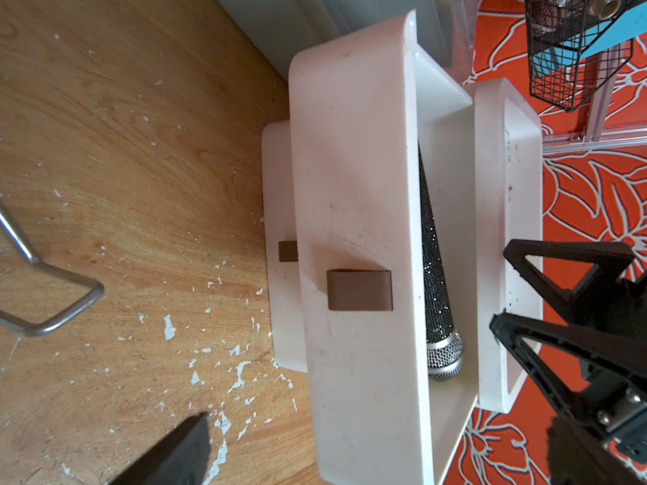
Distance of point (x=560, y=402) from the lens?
About 0.167 m.
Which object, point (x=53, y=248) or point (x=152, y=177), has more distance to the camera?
Point (x=152, y=177) lies farther out.
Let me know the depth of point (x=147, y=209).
0.289 m from the camera.
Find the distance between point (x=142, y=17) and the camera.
I'd estimate 0.284 m.
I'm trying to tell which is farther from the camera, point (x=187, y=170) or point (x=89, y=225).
It would be point (x=187, y=170).
